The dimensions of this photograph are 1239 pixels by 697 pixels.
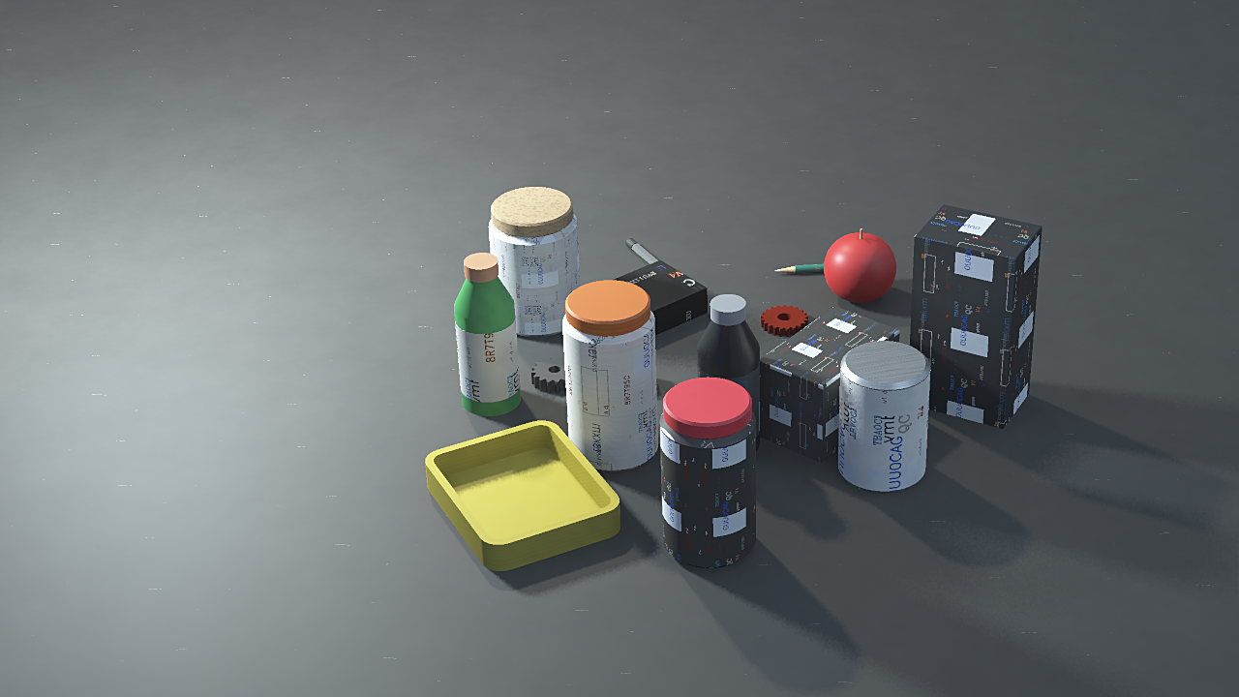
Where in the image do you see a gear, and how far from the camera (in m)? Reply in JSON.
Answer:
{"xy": [784, 320], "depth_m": 2.043}

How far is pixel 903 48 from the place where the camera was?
2.586m

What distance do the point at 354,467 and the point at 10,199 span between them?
676 millimetres

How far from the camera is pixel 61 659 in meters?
1.666

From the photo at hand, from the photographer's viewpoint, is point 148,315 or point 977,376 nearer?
point 977,376

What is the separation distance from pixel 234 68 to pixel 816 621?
124.4 centimetres

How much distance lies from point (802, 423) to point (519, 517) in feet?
0.845

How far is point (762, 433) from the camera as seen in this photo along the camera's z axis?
6.197 ft

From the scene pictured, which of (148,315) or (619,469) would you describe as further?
(148,315)

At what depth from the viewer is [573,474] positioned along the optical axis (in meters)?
1.846

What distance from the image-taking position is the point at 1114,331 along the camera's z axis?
6.638 feet

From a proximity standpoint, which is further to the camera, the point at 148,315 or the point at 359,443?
the point at 148,315

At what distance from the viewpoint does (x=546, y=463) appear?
6.119 ft

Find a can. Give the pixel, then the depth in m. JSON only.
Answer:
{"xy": [883, 416], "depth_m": 1.771}

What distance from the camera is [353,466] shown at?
187.7 cm

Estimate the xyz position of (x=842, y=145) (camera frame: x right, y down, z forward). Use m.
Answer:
(0.245, -0.223, 2.372)

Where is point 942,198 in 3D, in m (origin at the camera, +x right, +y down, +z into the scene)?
(0.338, -0.157, 2.259)

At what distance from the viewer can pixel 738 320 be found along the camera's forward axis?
1806 millimetres

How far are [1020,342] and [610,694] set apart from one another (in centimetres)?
51.5
